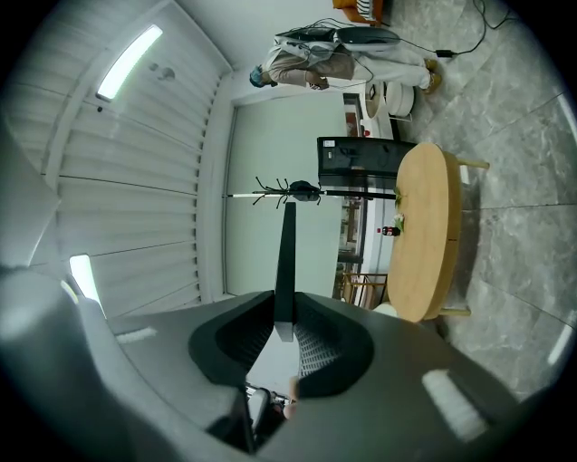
The point at (381, 206) lies at roughly 1.48 meters from the camera.
Comparing the point at (341, 131) and the point at (228, 187), the more distant object is the point at (228, 187).
From where the picture was taken, the point at (386, 277) is about 1.43 meters away.
The point at (268, 158) lies at roughly 1.99 meters from the camera.
The point at (191, 136) lies at roughly 1.67 meters from the camera.
